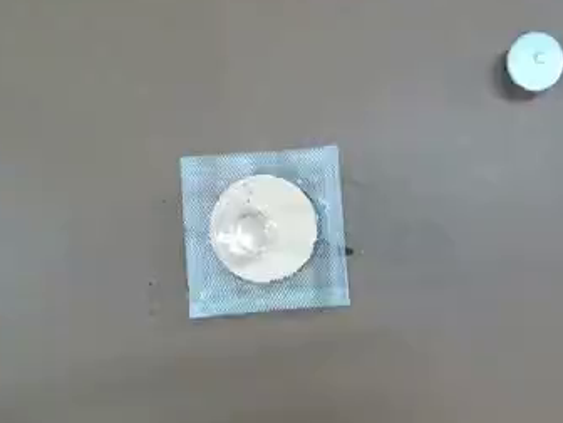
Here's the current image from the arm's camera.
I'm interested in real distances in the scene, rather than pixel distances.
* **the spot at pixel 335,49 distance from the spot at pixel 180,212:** 21.9 cm
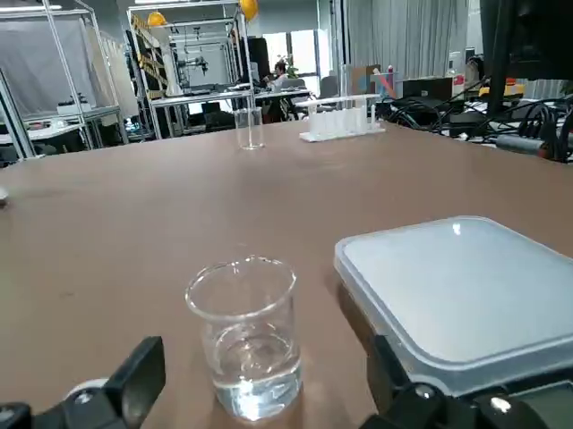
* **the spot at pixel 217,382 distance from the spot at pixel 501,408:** 14.0 cm
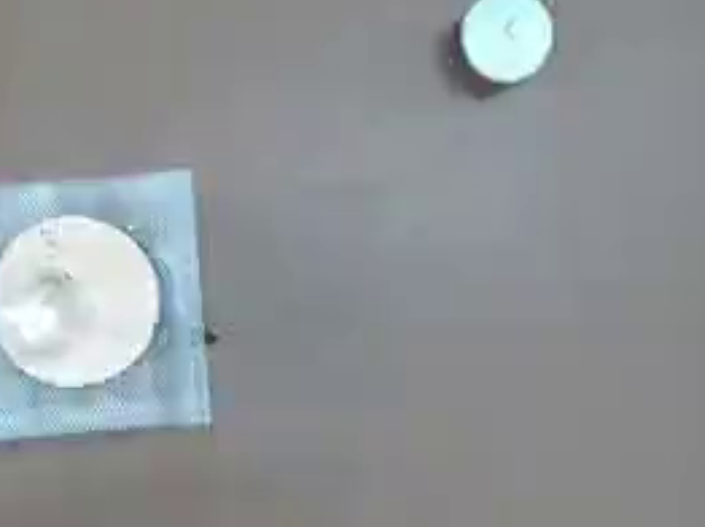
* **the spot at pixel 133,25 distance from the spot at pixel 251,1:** 7.3 cm
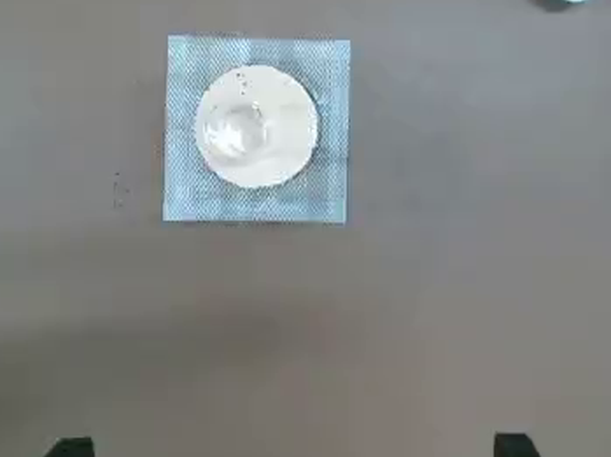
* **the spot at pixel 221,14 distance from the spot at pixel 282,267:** 22.5 cm
